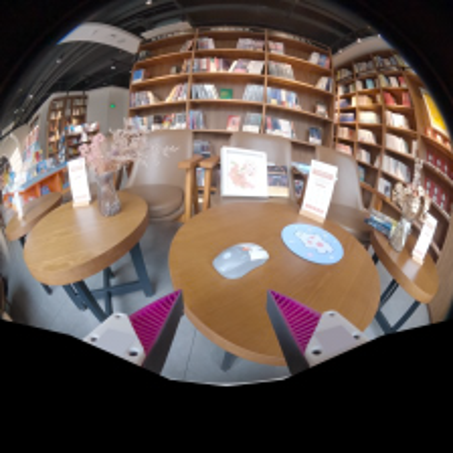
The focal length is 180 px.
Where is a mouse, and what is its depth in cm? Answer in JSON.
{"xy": [235, 261], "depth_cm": 34.4}
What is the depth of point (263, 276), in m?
0.355
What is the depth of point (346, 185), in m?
1.117
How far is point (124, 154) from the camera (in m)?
0.429
